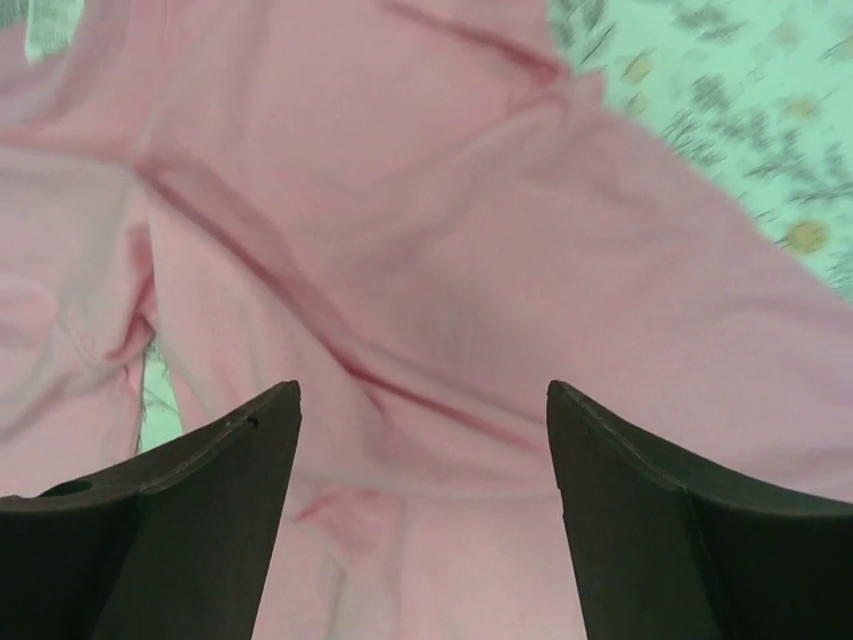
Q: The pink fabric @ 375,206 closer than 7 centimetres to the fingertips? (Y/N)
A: N
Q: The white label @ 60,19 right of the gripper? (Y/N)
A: N
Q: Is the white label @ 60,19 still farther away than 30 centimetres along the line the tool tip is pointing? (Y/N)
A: N
